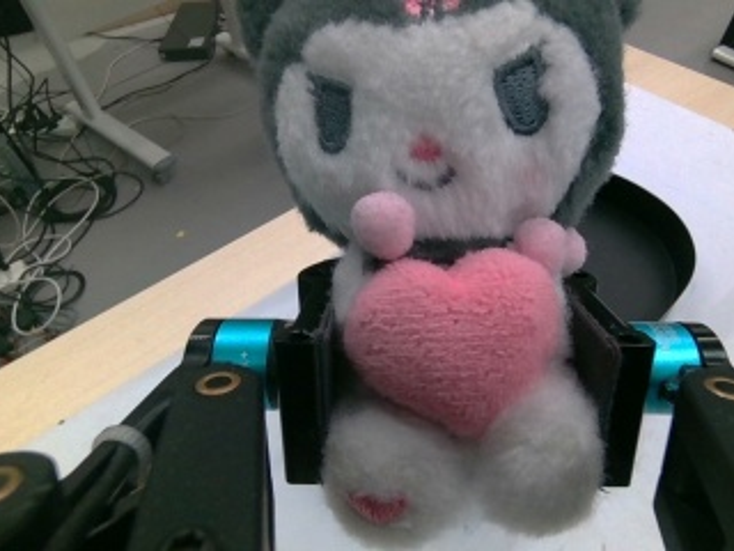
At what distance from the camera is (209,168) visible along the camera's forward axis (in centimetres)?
152.5

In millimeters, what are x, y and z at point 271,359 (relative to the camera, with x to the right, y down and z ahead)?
(-16, 14, 84)

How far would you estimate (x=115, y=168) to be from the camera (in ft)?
5.040

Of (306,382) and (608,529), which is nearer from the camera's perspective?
(306,382)

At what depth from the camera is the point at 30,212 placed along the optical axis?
1.418m

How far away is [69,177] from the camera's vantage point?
149.2 cm

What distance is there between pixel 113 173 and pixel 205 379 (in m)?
1.654

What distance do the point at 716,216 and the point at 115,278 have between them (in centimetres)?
126.7

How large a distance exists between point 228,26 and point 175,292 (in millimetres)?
1779

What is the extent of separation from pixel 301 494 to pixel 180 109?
1.726 metres

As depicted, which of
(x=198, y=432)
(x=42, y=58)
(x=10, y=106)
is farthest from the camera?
(x=42, y=58)

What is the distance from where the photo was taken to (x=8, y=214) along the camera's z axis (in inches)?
55.63

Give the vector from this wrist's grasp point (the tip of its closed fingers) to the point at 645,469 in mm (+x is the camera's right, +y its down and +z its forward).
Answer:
(141, 102, 157)

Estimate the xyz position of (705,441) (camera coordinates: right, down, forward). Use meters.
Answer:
(0.042, 0.021, 0.059)

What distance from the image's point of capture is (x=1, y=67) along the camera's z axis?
6.364 feet

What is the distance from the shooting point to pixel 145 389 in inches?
12.75

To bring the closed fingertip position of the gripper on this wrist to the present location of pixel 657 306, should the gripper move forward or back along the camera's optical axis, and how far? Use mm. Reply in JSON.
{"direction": "forward", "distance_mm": 225}

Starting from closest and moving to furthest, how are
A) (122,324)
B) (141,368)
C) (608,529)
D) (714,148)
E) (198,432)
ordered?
(198,432)
(608,529)
(141,368)
(122,324)
(714,148)

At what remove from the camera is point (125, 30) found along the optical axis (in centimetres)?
215.2

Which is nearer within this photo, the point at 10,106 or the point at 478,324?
the point at 478,324

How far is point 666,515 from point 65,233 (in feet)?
5.131

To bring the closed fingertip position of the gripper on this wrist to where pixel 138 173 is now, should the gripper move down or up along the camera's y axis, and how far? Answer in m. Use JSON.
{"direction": "up", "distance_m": 0.312}

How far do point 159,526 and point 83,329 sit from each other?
38.9 centimetres

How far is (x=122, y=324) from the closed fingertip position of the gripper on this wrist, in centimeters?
33.7

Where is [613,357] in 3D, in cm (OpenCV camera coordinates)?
(3.7, 1.2, 7.1)

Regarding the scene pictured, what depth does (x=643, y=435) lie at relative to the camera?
282mm

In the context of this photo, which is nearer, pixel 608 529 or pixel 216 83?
pixel 608 529
